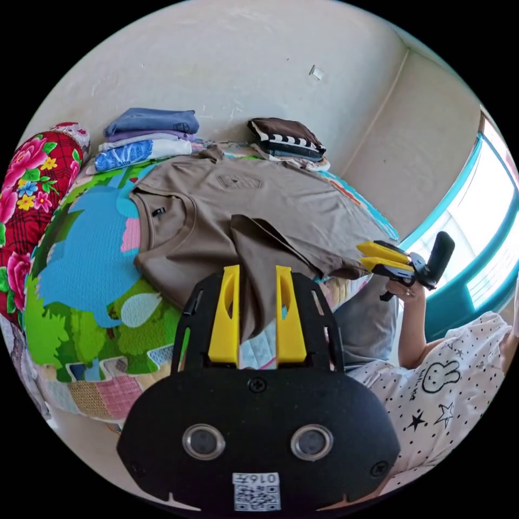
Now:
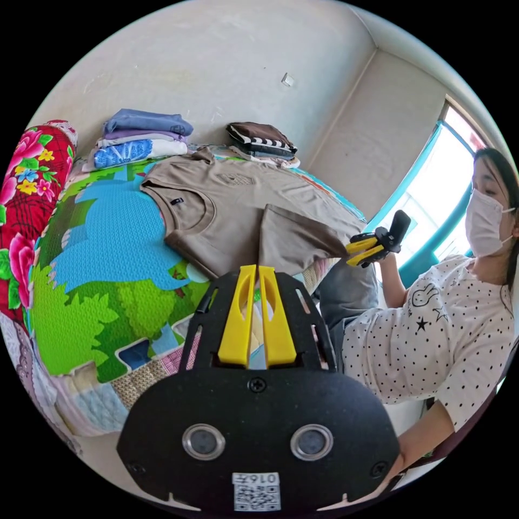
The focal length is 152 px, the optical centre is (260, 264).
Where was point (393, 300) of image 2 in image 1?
[408, 355]
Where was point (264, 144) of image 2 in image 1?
[285, 142]
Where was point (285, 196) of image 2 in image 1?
[294, 204]
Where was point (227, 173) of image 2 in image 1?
[232, 175]
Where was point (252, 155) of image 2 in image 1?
[271, 155]
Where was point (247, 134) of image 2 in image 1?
[266, 130]
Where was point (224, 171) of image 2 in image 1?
[230, 171]
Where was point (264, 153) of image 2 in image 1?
[286, 153]
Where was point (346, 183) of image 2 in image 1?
[383, 192]
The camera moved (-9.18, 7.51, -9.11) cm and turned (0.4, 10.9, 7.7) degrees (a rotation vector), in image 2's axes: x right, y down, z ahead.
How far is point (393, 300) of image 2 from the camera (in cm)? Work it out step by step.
In image 1: (408, 355)
Lens distortion: too large to triangulate
Estimated depth ≈ 41.2 cm
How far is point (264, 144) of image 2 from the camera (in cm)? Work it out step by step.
In image 1: (285, 142)
Lens distortion: too large to triangulate
Estimated depth ≈ 68.1 cm
